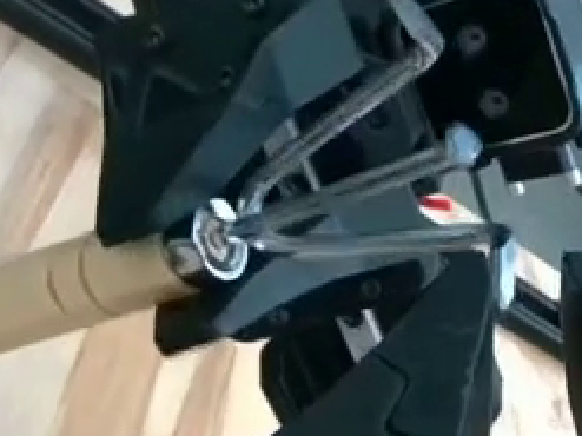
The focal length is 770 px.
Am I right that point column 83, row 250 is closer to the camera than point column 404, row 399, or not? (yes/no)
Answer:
No.
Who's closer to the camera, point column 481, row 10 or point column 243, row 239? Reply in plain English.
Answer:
Comparing point column 481, row 10 with point column 243, row 239, the nearer to the camera is point column 243, row 239.
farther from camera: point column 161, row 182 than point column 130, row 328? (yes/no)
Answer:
No.
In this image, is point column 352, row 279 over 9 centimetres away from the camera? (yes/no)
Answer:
Yes.
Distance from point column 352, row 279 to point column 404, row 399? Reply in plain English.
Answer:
The 3D distance between point column 404, row 399 and point column 352, row 279 comes to 12.7 centimetres.
